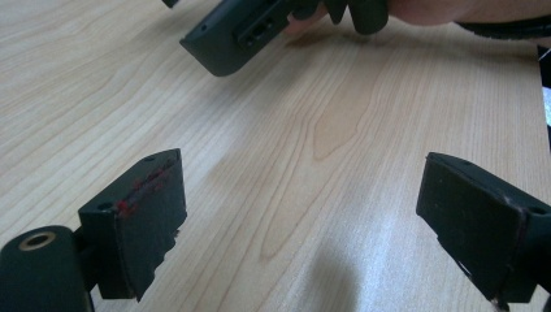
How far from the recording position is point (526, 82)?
220mm

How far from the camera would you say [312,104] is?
175 millimetres

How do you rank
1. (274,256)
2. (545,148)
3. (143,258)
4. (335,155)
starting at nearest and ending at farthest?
(143,258) < (274,256) < (335,155) < (545,148)

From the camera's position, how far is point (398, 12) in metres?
0.190

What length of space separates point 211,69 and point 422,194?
0.313ft

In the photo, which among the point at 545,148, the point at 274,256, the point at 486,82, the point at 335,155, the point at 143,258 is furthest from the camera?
the point at 486,82

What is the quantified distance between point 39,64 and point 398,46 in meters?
0.250

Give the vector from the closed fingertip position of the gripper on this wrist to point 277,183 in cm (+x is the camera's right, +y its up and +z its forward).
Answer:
(-0.9, -0.6, 2.5)

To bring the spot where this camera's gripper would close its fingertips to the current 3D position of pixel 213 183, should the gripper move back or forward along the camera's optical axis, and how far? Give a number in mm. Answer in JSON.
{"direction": "forward", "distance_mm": 21}

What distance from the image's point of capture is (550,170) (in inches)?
6.55

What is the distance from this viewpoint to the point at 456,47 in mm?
239

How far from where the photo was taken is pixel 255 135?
0.506 feet

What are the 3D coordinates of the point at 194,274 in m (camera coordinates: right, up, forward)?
(-0.032, -0.046, 0.110)

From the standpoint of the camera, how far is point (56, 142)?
13.6 cm

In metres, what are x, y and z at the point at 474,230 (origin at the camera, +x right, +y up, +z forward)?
(0.052, -0.019, 0.073)

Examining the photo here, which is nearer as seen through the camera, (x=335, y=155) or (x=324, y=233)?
(x=324, y=233)

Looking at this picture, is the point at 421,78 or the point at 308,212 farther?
the point at 421,78

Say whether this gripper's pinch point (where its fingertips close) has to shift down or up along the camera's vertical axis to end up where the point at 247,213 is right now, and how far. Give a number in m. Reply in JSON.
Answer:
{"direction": "down", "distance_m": 0.018}

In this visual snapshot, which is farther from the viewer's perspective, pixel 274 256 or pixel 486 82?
pixel 486 82

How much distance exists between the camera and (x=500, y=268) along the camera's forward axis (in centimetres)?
6.6

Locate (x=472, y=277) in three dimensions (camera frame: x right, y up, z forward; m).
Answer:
(0.052, -0.032, 0.075)

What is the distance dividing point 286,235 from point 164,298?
0.174 feet

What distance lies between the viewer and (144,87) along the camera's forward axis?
16.5 cm

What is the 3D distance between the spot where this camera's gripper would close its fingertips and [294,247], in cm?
3.3

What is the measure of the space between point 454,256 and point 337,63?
0.156 metres

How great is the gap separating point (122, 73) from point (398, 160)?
170 millimetres

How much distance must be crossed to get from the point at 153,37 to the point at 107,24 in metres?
0.036
